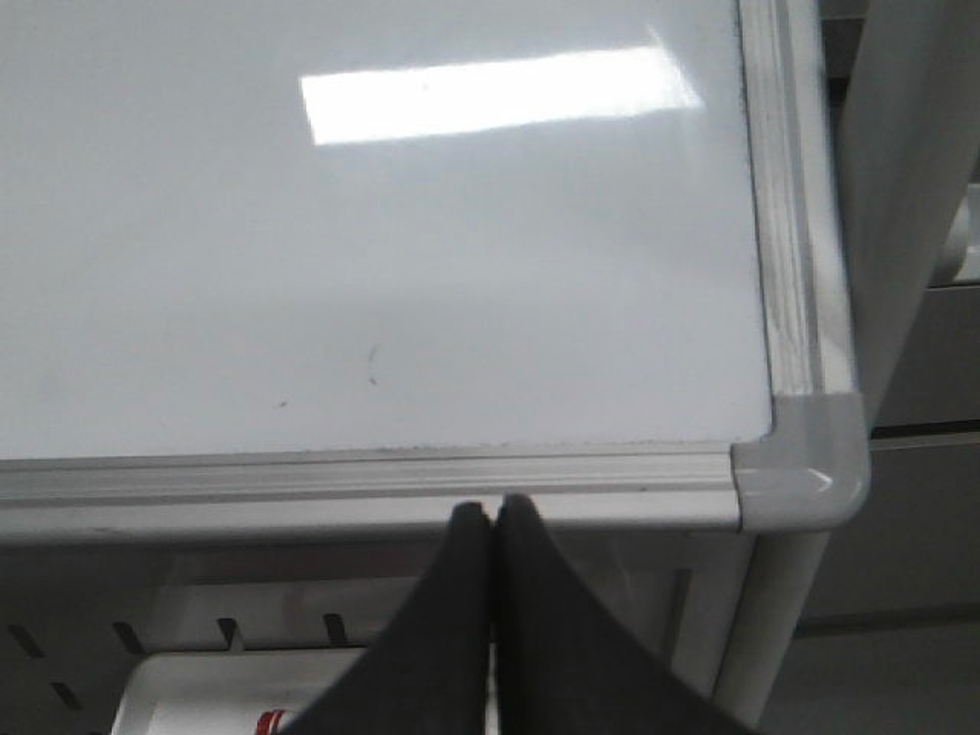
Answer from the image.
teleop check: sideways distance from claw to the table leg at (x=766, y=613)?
That's 3.8 in right.
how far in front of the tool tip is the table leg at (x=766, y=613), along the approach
The table leg at (x=766, y=613) is 4.6 in ahead.
